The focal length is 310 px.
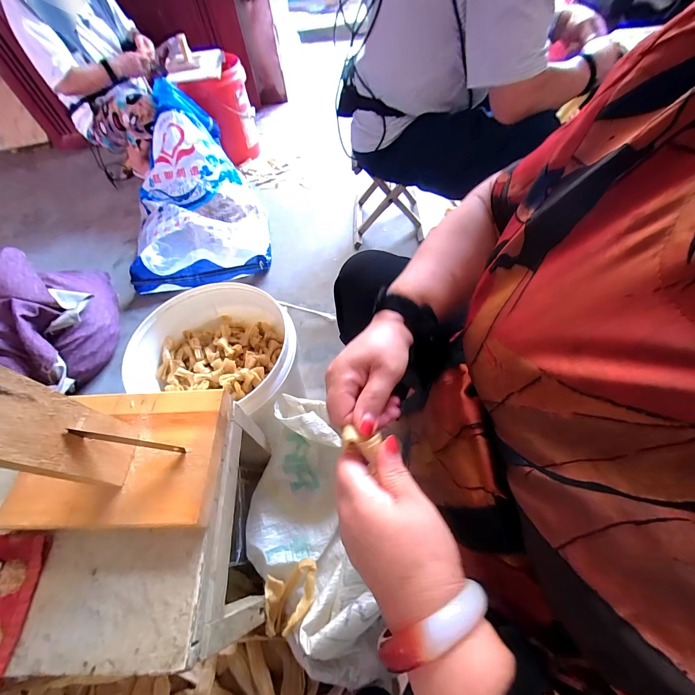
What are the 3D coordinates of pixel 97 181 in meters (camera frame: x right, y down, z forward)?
(-1.243, -0.826, 1.559)

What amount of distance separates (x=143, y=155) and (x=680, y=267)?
72.19 inches

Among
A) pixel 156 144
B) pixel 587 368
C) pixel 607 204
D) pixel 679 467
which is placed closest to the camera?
pixel 679 467

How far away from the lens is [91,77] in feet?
3.941

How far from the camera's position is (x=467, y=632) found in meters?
0.172

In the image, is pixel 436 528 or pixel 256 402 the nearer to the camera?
pixel 436 528

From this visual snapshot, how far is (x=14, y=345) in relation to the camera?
2.561ft

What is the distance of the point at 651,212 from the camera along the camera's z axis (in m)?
0.166

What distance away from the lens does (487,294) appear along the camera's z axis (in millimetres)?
245

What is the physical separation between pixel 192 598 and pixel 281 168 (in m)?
1.666

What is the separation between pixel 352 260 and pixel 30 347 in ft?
2.796

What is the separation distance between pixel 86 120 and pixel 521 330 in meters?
1.919

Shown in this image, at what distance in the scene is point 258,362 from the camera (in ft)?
2.033

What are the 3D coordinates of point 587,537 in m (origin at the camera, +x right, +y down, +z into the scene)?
(0.122, 0.097, 0.159)

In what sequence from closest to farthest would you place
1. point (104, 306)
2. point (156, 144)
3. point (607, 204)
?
point (607, 204)
point (104, 306)
point (156, 144)

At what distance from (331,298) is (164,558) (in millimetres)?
827

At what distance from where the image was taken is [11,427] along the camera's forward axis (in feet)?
0.730

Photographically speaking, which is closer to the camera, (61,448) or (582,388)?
(582,388)

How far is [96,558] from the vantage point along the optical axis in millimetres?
306

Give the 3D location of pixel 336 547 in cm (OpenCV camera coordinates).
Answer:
(-1.7, 31.1, 48.8)

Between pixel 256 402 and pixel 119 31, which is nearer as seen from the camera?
pixel 256 402

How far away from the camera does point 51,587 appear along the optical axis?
0.299m

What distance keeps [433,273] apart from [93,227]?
1767mm
